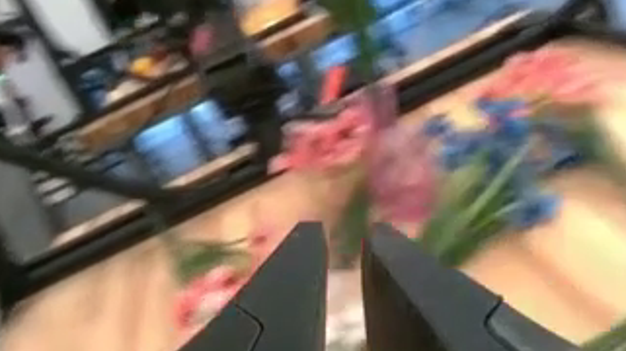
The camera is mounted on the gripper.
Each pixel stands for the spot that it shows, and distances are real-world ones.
**Measure how far the spot at pixel <496, 234> and the spot at pixel <172, 307> are from each other.**
Approx. 293 millimeters.

**Determine the distance from the spot at pixel <112, 73> to the spot at pixel <16, 301>.**
Approx. 1495 millimeters.

**Depth reading at the spot at pixel <496, 234>?**
Approx. 450 millimeters.

**camera to the spot at pixel <172, 307> longer than camera to the spot at pixel <16, 301>?**
No.

**Are the camera and the spot at pixel <340, 231> more than 1000 millimeters apart?**
No.

**Which is nearer in depth, the spot at pixel <102, 334> or the spot at pixel <112, 73>?**
The spot at pixel <102, 334>.

